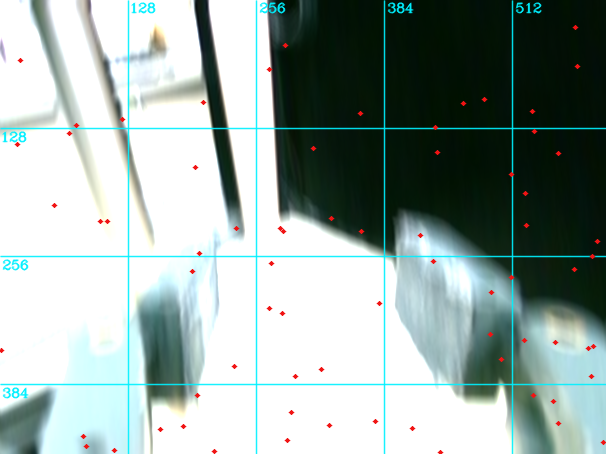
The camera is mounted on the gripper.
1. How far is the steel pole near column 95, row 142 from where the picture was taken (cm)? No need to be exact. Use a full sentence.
Measured from the camera, the steel pole near column 95, row 142 is 13 cm away.
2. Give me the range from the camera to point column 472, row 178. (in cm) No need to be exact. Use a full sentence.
Point column 472, row 178 lies at roughly 106 cm from the camera.
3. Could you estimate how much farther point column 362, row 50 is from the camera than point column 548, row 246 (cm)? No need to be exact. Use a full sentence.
How much farther point column 362, row 50 is than point column 548, row 246 from the camera: 16 cm.
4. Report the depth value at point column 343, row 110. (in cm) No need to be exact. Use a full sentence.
By my estimate, point column 343, row 110 is 129 cm from the camera.
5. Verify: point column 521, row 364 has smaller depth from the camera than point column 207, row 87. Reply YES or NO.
YES
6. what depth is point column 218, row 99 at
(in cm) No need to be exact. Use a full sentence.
The distance from the camera to point column 218, row 99 is 139 cm.
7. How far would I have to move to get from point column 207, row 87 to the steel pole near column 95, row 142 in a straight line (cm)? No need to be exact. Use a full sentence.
A string stretched from point column 207, row 87 to the steel pole near column 95, row 142 would measure 135 cm.
